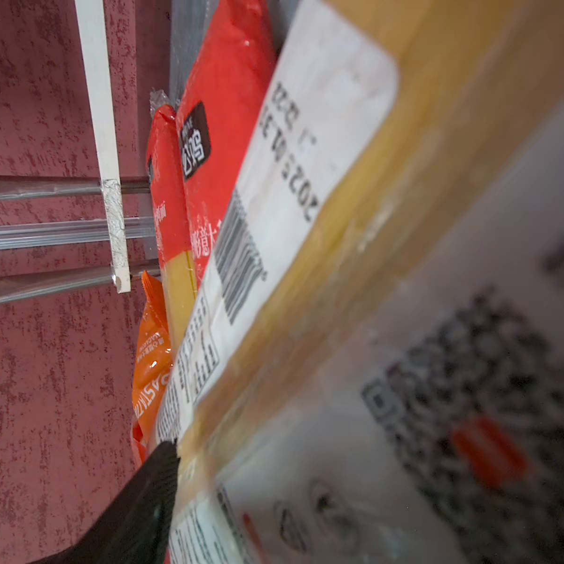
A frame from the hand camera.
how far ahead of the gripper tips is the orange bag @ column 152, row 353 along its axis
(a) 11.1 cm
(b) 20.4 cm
(b) 20.4 cm
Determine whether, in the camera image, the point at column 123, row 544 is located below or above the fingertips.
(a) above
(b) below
(b) below
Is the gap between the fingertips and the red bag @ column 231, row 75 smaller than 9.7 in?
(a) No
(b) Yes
(b) Yes
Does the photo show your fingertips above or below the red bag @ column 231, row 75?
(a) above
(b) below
(b) below
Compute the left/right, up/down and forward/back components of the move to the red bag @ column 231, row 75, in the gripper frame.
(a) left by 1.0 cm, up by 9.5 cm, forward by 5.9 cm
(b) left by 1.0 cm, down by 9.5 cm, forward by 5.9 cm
(a) left by 1.0 cm, up by 9.5 cm, forward by 5.9 cm
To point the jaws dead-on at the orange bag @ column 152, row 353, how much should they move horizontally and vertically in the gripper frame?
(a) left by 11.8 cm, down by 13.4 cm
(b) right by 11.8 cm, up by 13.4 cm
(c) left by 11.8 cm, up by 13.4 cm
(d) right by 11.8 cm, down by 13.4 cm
(a) left by 11.8 cm, down by 13.4 cm
